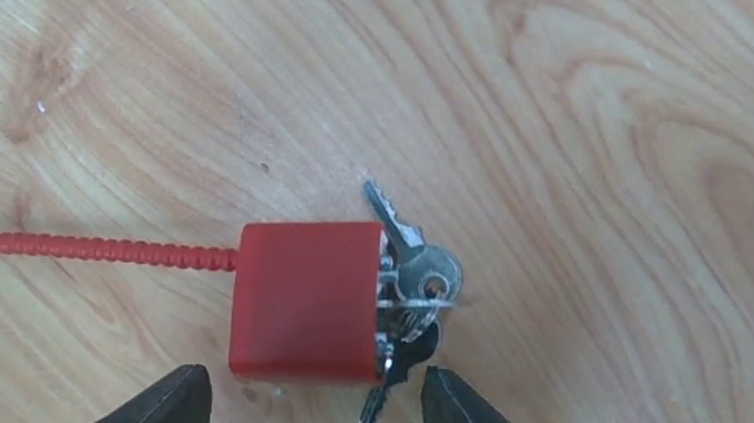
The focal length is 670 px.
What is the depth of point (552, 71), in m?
0.14
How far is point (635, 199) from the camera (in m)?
0.14
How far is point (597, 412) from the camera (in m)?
0.15
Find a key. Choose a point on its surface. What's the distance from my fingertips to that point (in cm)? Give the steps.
Where the fingertips would meet: at (306, 385), depth ≈ 14.9 cm
Key: at (414, 351), depth ≈ 14.9 cm
Ahead = object depth − fingertip depth = 14.9 − 14.9 = 0.0 cm
Right of the fingertips ≈ 2.4 cm
Down from the fingertips ≈ -0.8 cm
Distance = √(ahead² + right² + down²) = √(0.0² + 2.4² + (-0.8)²) = 2.5 cm
